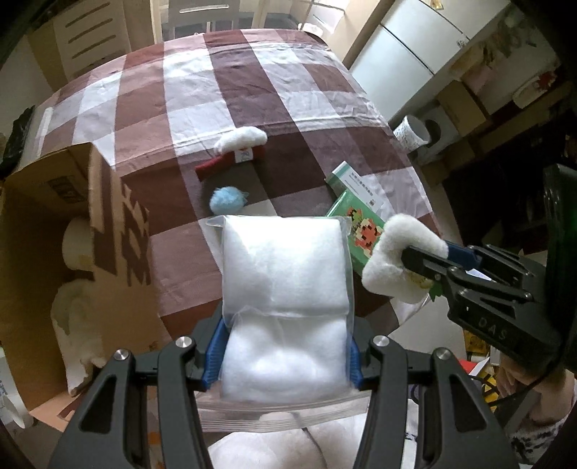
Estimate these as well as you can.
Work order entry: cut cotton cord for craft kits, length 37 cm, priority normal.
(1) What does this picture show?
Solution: A black gripper with blue-edged fingers holds a clear plastic bag of white material over a table with a checked cloth, with a patterned brown bag on the left and a second robot gripper holding something white and fluffy on the right.
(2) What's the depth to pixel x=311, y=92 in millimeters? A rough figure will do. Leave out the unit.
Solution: 382
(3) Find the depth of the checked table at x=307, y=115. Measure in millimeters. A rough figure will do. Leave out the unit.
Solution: 364
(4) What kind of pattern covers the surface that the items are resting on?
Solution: A checked pattern
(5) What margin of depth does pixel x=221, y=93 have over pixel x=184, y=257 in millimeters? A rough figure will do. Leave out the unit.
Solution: 59
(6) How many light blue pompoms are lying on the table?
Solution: Just one
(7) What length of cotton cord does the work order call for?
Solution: The work order calls for a length of 37 cm.
